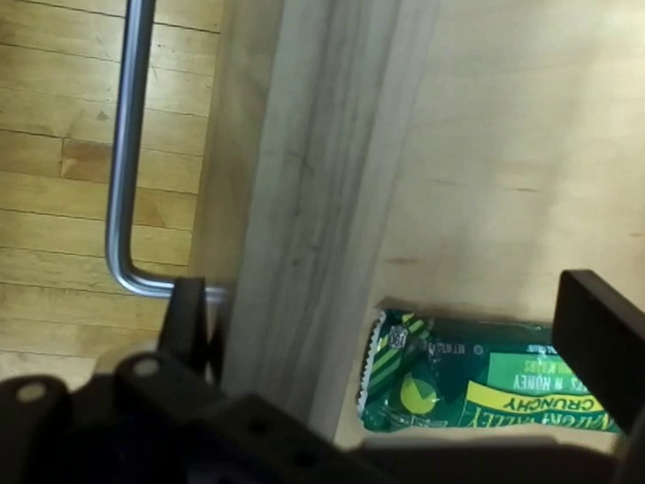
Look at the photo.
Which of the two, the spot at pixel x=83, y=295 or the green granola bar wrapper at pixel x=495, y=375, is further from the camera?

The spot at pixel x=83, y=295

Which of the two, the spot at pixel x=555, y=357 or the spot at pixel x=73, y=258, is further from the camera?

The spot at pixel x=73, y=258

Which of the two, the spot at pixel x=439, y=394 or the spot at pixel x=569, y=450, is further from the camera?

The spot at pixel x=439, y=394

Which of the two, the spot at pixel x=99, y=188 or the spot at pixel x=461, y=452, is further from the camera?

The spot at pixel x=99, y=188

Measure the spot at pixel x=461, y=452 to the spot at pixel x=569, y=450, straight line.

1.6 cm

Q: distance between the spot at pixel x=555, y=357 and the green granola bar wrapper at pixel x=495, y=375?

2.3 cm

